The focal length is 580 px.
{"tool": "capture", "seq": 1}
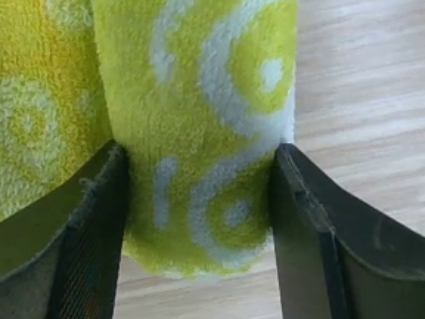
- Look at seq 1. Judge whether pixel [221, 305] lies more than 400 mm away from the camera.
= No.
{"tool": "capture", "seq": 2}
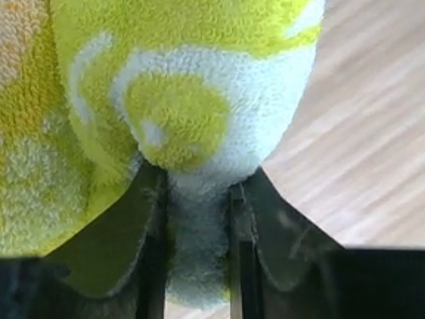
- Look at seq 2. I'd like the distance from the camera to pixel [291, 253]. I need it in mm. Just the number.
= 81
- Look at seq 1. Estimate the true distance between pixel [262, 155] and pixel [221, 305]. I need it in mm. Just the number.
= 61
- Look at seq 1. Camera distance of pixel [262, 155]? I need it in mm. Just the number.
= 135
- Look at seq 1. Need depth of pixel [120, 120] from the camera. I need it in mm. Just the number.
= 135
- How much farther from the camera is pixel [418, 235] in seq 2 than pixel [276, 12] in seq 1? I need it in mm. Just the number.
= 82
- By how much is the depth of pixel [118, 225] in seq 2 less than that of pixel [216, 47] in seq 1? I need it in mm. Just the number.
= 31
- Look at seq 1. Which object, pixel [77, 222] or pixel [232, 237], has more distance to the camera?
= pixel [232, 237]
